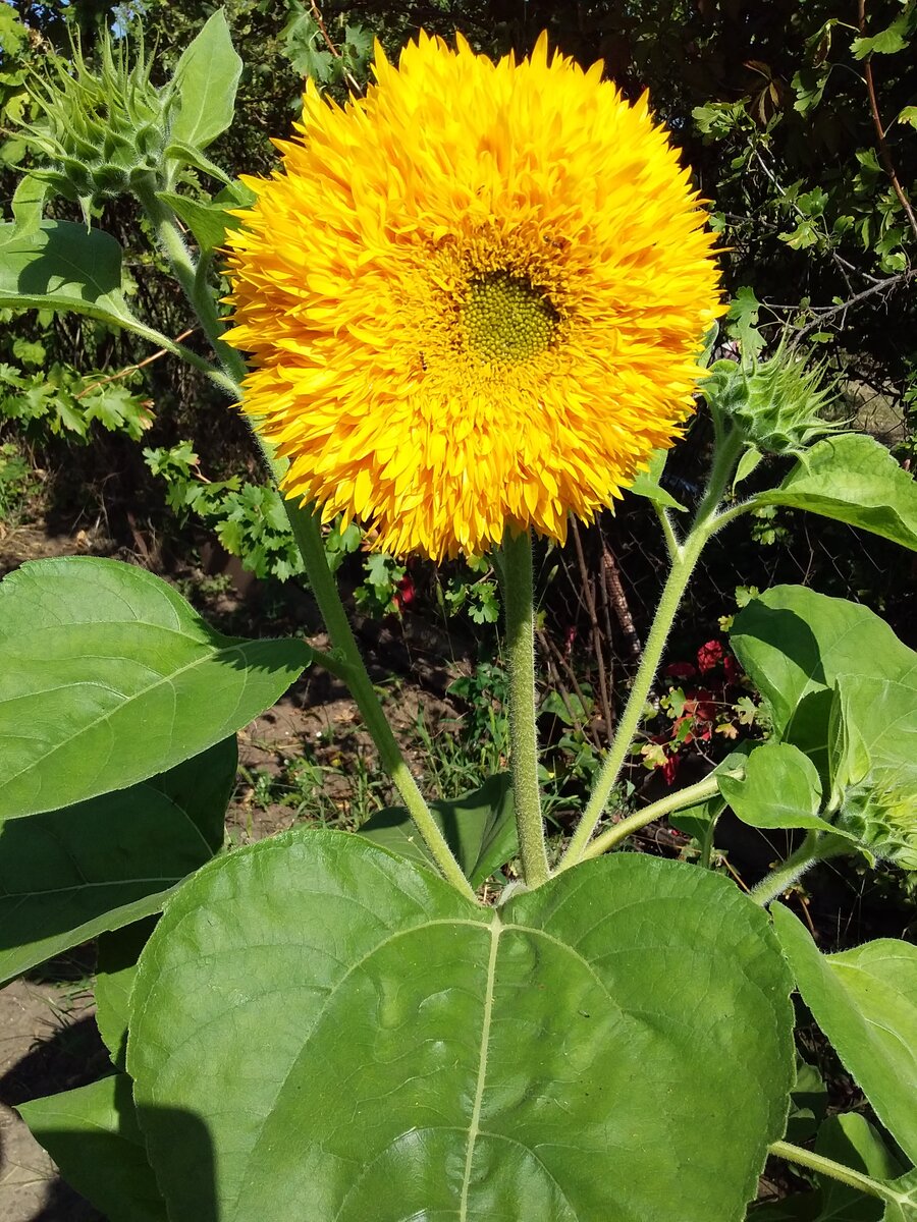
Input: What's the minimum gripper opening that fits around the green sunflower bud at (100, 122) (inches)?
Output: ~1.9 inches.
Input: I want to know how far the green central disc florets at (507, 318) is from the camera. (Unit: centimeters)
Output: ~39.6 centimeters.
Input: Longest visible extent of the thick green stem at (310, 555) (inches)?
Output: ~10.5 inches.
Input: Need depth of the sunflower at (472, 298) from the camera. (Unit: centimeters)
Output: ~39.4 centimeters.
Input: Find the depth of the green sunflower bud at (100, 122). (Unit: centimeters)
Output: ~37.6 centimeters.
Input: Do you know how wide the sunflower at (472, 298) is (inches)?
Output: ~5.9 inches.
